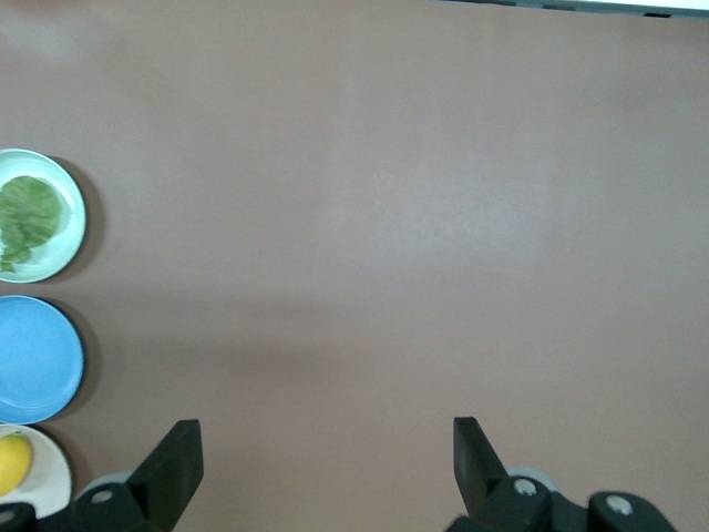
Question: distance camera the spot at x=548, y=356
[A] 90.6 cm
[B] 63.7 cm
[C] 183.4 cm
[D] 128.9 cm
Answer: [B] 63.7 cm

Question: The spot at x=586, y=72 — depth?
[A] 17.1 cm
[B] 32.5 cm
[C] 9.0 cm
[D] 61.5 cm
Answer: [D] 61.5 cm

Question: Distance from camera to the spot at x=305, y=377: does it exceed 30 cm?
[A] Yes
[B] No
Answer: [A] Yes

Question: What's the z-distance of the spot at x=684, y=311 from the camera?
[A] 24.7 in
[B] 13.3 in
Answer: [A] 24.7 in

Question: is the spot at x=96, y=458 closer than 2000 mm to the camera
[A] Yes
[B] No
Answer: [A] Yes

